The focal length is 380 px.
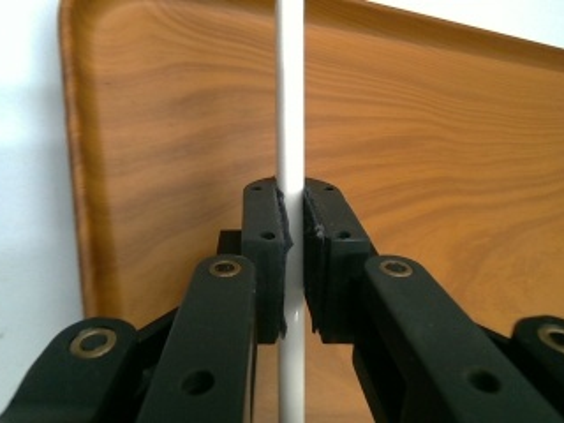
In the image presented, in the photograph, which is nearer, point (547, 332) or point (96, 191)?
point (547, 332)

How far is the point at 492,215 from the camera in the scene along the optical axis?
18.8 centimetres

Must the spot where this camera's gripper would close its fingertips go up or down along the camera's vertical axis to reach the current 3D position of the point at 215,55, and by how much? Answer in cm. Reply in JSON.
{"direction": "up", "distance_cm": 5.7}

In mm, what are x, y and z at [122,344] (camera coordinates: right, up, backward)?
(-25, -21, -58)

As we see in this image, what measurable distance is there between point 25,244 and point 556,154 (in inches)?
10.80

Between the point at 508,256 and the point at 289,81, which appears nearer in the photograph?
the point at 289,81

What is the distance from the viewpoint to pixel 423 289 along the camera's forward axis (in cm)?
6.9

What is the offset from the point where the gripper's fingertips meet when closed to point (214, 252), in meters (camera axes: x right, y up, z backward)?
(-0.025, -0.010, -0.002)

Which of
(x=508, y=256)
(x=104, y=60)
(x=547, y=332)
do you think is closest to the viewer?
(x=547, y=332)

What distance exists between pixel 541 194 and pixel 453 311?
191mm

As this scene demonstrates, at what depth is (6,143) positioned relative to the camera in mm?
98

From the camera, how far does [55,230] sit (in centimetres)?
9.9

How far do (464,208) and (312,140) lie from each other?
8.3 centimetres

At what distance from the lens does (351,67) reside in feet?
0.548

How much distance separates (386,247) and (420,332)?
92mm

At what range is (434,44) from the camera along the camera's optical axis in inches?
7.97

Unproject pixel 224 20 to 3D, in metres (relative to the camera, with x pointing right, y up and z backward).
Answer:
(-0.021, 0.071, -0.140)

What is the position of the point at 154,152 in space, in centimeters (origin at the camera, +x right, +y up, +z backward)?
(-3.8, 1.8, -11.3)

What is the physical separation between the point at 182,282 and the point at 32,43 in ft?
0.272

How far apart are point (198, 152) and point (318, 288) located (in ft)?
0.204

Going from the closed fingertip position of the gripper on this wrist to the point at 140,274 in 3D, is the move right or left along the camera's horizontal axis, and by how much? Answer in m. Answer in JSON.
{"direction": "left", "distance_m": 0.043}

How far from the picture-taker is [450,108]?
19.5 centimetres

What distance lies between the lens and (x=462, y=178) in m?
0.184

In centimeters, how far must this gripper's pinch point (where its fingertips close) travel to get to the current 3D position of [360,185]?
4.8

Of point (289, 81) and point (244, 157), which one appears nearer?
point (289, 81)

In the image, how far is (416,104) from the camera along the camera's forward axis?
0.183m

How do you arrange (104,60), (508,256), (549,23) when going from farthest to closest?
(549,23)
(508,256)
(104,60)
